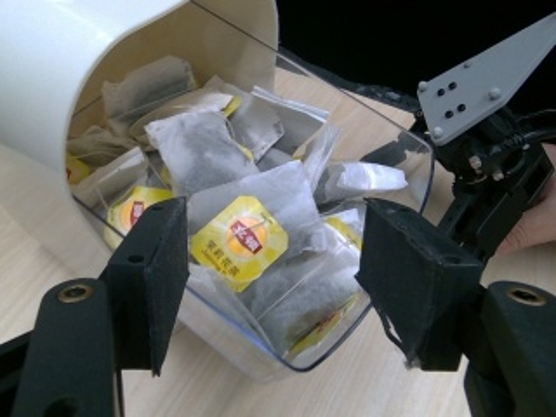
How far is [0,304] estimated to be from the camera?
0.883 feet

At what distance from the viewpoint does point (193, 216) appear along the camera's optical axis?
0.15 metres

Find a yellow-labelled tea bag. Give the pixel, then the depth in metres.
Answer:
[242, 237], 0.147 metres

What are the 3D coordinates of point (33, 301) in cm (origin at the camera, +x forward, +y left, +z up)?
(27.3, 18.7, -7.1)

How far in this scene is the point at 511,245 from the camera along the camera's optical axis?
0.27 m

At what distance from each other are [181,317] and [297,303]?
0.188 ft

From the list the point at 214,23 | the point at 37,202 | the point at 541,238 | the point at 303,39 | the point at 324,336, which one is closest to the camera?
the point at 324,336

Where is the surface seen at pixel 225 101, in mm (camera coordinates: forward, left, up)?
(196, 28, 56)

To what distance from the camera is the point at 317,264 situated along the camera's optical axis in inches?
6.29

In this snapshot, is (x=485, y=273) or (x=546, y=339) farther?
(x=485, y=273)

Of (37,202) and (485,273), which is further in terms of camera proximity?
(485,273)

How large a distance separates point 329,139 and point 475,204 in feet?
0.48

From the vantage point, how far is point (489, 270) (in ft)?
1.03

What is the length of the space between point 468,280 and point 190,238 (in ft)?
0.34

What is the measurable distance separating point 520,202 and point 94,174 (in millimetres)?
255

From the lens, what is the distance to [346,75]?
1427mm

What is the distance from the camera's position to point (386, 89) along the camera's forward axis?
138.4 centimetres

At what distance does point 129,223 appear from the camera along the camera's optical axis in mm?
167
